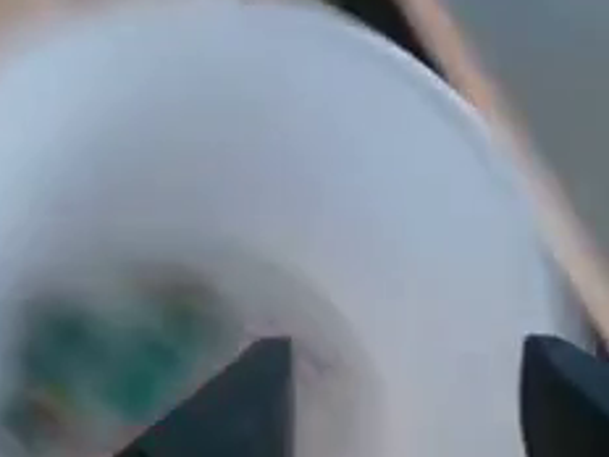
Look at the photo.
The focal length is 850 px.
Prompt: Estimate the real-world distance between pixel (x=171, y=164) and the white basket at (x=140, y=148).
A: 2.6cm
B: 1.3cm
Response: B

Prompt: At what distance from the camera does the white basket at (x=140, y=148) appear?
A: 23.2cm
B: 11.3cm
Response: A

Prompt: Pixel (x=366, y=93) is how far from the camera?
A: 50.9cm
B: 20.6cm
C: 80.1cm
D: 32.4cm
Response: B

